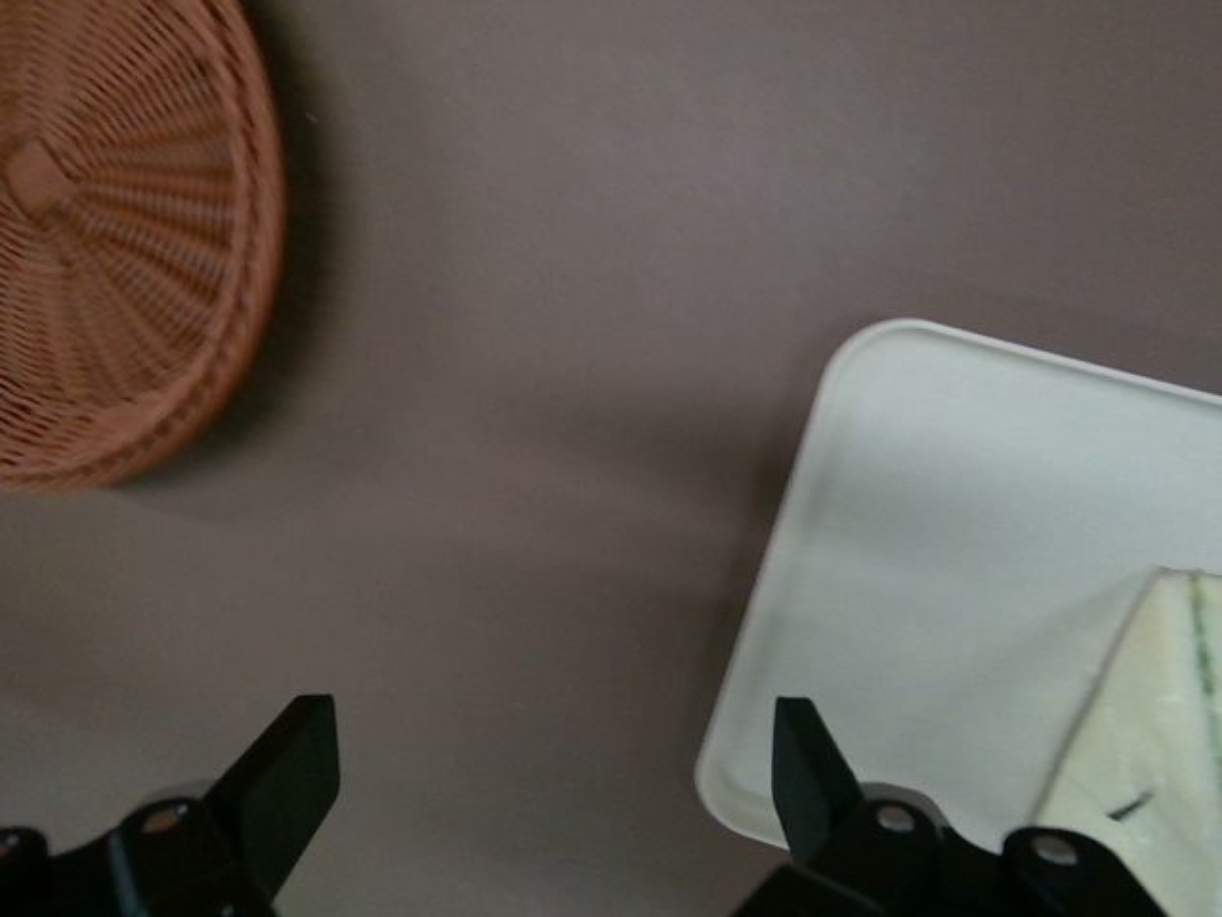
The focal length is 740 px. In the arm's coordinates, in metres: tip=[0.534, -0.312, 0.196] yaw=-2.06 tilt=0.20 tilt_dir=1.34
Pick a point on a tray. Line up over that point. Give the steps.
Tray: pixel (955, 518)
Spot straight below the gripper: (666, 490)
Offset right in the image ≈ 0.130 m
Offset up in the image ≈ -0.009 m
Image right, in the arm's axes = (cos(yaw), sin(yaw)) = (cos(-2.06), sin(-2.06)) = (-0.470, -0.883)
Image up, in the arm's axes = (-sin(yaw), cos(yaw)) = (0.883, -0.470)
Move = offset right × image right + offset up × image up = 0.130 × (-0.470, -0.883) + (-0.009) × (0.883, -0.470) = (-0.069, -0.111) m
Target = tip + move = (0.534, -0.312) + (-0.069, -0.111) = (0.465, -0.423) m
Distance to move = √((-0.069)² + (-0.111)²) = 0.131 m
Already lined up (within 0.02 m)? 0.131 ≥ 0.02, so no
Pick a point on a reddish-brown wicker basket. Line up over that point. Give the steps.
Reddish-brown wicker basket: pixel (115, 230)
Spot straight below the gripper: (666, 490)
Offset right in the image ≈ -0.263 m
Offset up in the image ≈ 0.125 m
Image right, in the arm's axes = (cos(yaw), sin(yaw)) = (cos(-2.06), sin(-2.06)) = (-0.470, -0.883)
Image up, in the arm's axes = (-sin(yaw), cos(yaw)) = (0.883, -0.470)
Move = offset right × image right + offset up × image up = -0.263 × (-0.470, -0.883) + 0.125 × (0.883, -0.470) = (0.234, 0.173) m
Target = tip + move = (0.534, -0.312) + (0.234, 0.173) = (0.768, -0.139) m
Distance to move = √(0.234² + 0.173²) = 0.291 m
Already lined up (within 0.02 m)? 0.291 ≥ 0.02, so no
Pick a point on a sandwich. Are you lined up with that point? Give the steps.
Sandwich: pixel (1146, 734)
Spot straight below the gripper: (666, 490)
Offset right in the image ≈ 0.221 m
Offset up in the image ≈ -0.108 m
Image right, in the arm's axes = (cos(yaw), sin(yaw)) = (cos(-2.06), sin(-2.06)) = (-0.470, -0.883)
Image up, in the arm's axes = (-sin(yaw), cos(yaw)) = (0.883, -0.470)
Move = offset right × image right + offset up × image up = 0.221 × (-0.470, -0.883) + (-0.108) × (0.883, -0.470) = (-0.199, -0.144) m
Target = tip + move = (0.534, -0.312) + (-0.199, -0.144) = (0.335, -0.456) m
Distance to move = √((-0.199)² + (-0.144)²) = 0.246 m
Lined up (within 0.02 m)? 0.246 ≥ 0.02, so no
